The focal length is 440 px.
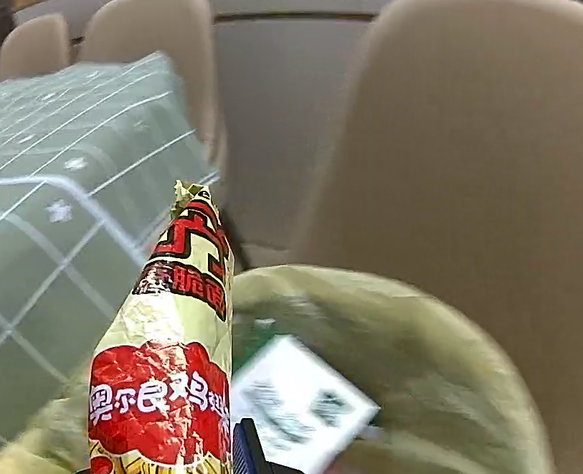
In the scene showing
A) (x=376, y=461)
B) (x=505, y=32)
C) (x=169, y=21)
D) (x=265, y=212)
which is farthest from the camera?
(x=265, y=212)

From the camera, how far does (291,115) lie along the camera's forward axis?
3.914 ft

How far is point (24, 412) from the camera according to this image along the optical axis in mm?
192

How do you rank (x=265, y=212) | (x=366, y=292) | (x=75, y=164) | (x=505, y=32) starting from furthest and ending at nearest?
1. (x=265, y=212)
2. (x=505, y=32)
3. (x=75, y=164)
4. (x=366, y=292)

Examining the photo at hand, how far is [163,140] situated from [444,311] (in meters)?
0.288

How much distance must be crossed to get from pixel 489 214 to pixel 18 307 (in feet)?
1.185

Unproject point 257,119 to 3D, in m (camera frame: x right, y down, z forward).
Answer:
(-0.083, -0.334, 1.230)

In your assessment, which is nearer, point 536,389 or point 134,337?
point 134,337

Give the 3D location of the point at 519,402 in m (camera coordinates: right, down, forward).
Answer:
(0.103, 0.064, 0.166)

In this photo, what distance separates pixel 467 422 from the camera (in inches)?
6.70

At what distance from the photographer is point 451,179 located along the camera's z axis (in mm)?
380

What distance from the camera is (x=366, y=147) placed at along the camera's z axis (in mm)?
426

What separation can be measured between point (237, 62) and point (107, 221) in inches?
40.16

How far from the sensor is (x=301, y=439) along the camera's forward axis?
0.536ft

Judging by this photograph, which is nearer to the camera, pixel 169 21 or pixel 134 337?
pixel 134 337

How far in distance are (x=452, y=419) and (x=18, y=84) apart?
2.528ft

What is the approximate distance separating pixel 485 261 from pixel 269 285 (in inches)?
9.25

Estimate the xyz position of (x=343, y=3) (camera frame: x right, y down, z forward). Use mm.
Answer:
(156, -573, 985)

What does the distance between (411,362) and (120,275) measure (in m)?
0.175

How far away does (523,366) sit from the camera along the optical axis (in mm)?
362

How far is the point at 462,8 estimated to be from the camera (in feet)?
1.141

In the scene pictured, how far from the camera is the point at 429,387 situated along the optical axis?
189 millimetres

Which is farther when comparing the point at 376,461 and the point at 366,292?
the point at 366,292
